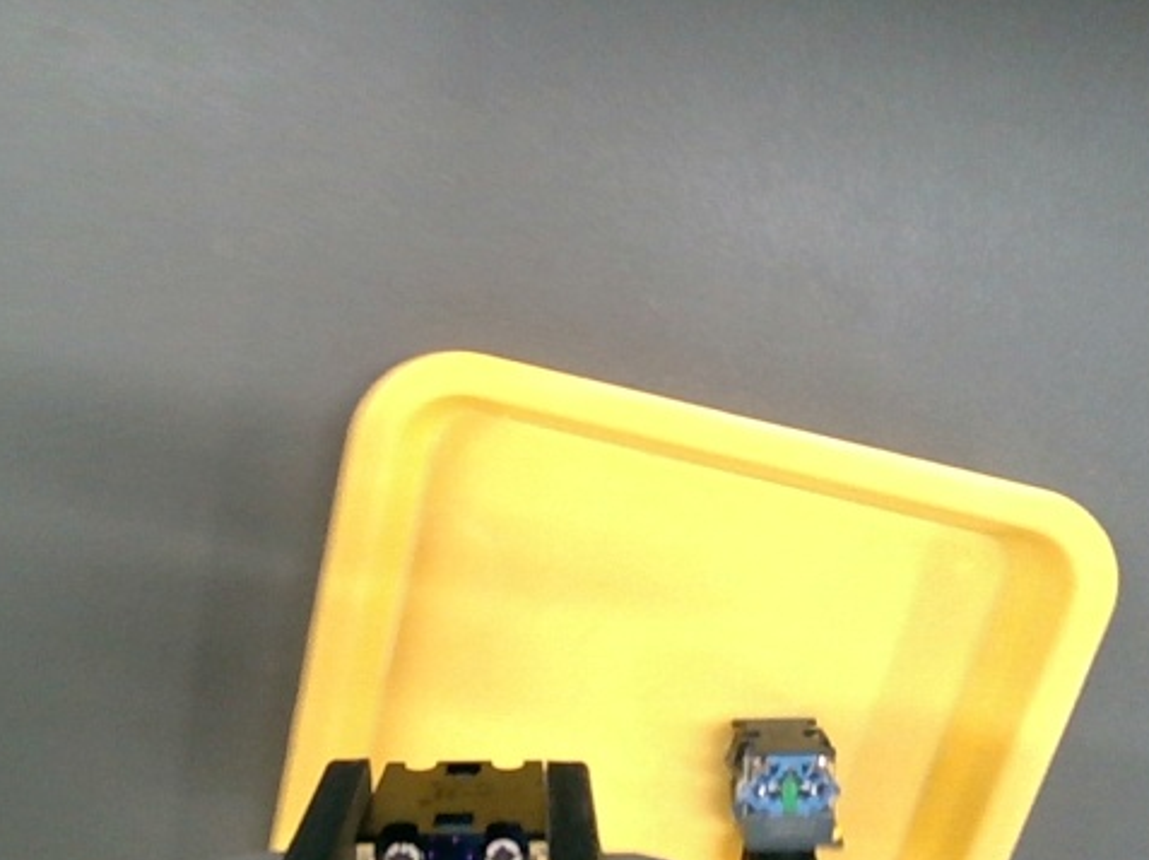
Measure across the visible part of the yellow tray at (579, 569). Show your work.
Physical size ~ 26.2 cm
Opposite edges: (322, 587), (1055, 741)
Apparent size = sqrt((1055 - 322)**2 + (741 - 587)**2) = 749 px
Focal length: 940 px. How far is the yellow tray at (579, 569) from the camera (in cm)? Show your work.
Distance = focal length * physical size / apparent size = 940 * 26.2 / 749 = 32.9 cm
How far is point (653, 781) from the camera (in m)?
0.368
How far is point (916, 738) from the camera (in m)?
0.356
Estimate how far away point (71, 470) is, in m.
0.357
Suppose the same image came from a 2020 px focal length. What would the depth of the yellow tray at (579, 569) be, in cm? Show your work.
Distance = focal length * physical size / apparent size = 2020 * 26.2 / 749 = 70.7 cm
